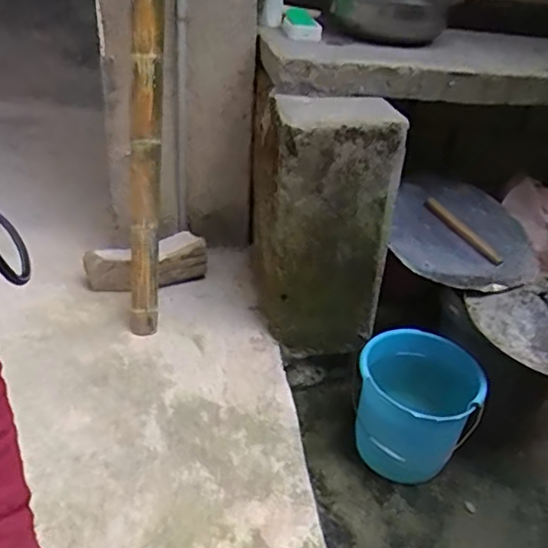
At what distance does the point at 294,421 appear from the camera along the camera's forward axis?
1322 millimetres

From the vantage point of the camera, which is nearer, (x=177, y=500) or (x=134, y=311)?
(x=177, y=500)

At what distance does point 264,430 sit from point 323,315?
1.181 feet

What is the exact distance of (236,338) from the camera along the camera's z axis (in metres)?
1.49

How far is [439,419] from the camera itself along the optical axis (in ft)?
4.14

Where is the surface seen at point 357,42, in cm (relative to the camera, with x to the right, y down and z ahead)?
(22.3, -61.5, 158.9)

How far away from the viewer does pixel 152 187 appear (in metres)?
1.41

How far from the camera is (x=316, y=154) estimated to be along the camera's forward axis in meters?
1.27

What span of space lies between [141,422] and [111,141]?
76.2 cm

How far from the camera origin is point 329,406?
1.62 meters

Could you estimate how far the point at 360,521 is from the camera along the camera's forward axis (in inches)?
53.06

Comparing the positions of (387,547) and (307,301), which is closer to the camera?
(387,547)

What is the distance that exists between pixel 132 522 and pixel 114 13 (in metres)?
1.11

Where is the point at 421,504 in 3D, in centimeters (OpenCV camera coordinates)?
(34.4, 53.9, 140.4)

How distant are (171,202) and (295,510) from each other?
2.989ft

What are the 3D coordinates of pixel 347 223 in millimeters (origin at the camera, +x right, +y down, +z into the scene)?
(172, -118, 1409)

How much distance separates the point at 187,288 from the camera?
5.365ft

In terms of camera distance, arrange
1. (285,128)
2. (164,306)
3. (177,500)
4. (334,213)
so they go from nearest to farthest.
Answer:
1. (177,500)
2. (285,128)
3. (334,213)
4. (164,306)

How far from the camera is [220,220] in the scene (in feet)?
5.68

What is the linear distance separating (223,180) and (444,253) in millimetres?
652

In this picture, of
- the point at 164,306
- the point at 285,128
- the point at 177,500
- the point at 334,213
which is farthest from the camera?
the point at 164,306

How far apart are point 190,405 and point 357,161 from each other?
649 millimetres

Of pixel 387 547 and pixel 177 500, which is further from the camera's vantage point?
pixel 387 547
